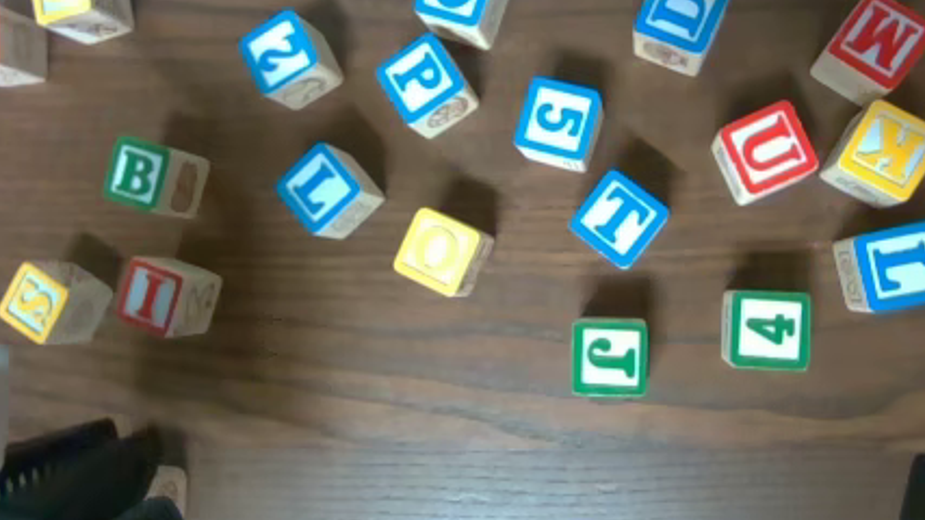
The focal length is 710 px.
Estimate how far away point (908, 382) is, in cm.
29.6
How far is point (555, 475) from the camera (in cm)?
31.9
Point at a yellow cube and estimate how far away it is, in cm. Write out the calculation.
Pixel: (891, 141)
Edge pixels: (846, 134), (921, 177)
Span in the image = √((921 − 846)² + (177 − 134)²) = 86 px
Actual span ≈ 3.3 cm
Distance = focal length × actual span ÷ span in the image = 710 × 3.3 ÷ 86 = 27.2 cm
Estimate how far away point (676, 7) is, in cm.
28.3
